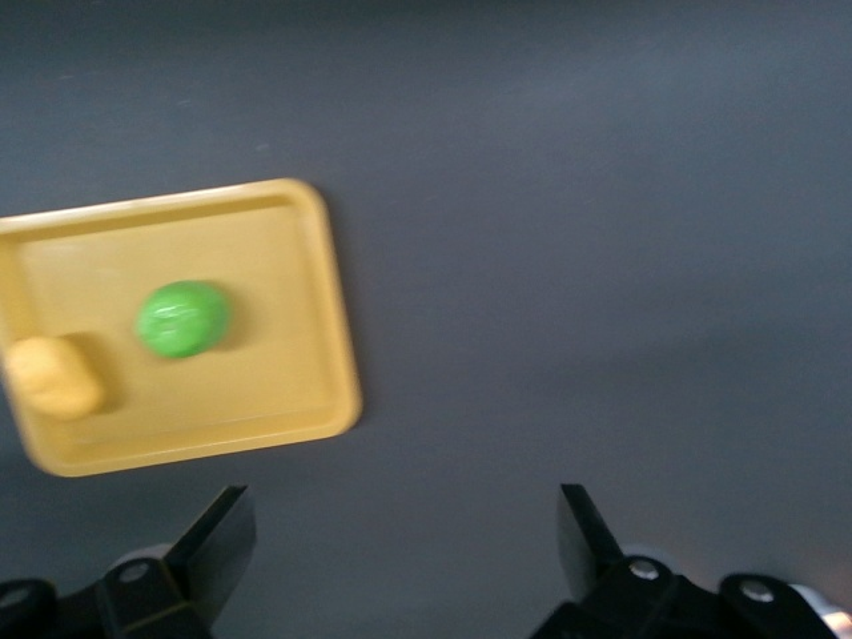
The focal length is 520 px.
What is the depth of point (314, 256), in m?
0.51
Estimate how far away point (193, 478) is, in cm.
56.1
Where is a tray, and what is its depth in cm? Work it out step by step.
Location: (81, 269)
Edge pixels: (155, 198), (192, 457)
Size in pixels = √((192 − 155)² + (457 − 198)²) = 262 px
Real size ≈ 26.5 cm
Distance = focal length × real size / size in pixels = 520 × 26.5 / 262 = 52.6 cm
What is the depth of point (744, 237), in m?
0.56
